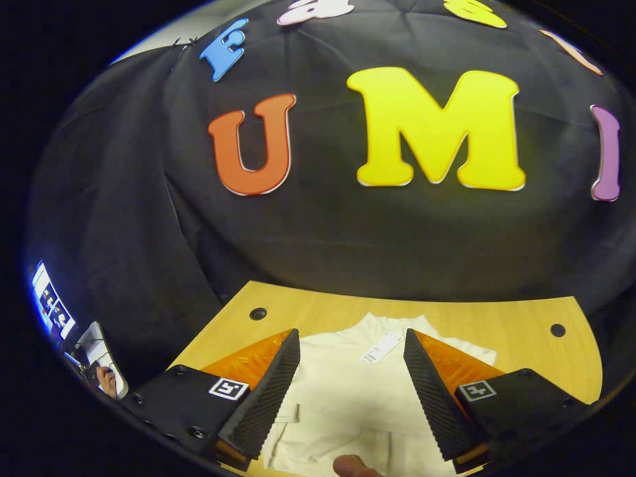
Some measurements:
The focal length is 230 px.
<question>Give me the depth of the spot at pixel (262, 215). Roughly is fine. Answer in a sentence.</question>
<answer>From where the picture was taken, the spot at pixel (262, 215) is about 62 centimetres away.</answer>
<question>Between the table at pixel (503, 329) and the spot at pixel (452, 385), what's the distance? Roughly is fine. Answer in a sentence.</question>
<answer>Between the table at pixel (503, 329) and the spot at pixel (452, 385), the distance is 53 centimetres.</answer>
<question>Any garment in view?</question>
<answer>Yes</answer>
